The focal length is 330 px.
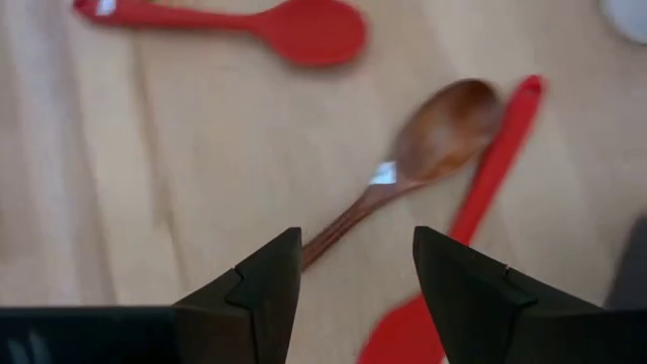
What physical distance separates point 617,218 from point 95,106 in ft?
1.057

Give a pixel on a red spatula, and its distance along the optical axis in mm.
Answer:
(489, 182), 178 mm

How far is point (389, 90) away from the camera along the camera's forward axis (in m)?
0.198

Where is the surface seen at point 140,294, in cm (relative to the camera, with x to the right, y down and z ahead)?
(-11.3, 6.7, 19.8)

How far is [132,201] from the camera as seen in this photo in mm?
206

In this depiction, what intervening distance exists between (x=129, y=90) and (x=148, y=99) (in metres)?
0.015

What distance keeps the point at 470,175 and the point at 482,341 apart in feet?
0.442

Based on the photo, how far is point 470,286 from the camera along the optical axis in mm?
72

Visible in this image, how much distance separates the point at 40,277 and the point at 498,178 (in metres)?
0.284

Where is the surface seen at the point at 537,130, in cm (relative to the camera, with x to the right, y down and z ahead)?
(12.2, -3.1, 18.6)

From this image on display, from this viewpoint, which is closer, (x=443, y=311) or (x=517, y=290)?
(x=517, y=290)

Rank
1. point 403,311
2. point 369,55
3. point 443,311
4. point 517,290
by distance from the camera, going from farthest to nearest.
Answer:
point 369,55
point 403,311
point 443,311
point 517,290

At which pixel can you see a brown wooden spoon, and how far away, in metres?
(430,147), 0.178 metres

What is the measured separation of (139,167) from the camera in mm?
208

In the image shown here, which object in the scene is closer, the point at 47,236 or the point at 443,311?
the point at 443,311

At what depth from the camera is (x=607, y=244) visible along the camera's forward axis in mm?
175

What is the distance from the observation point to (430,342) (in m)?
0.174

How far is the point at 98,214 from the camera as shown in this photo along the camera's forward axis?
207 mm

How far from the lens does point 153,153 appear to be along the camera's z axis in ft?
0.684
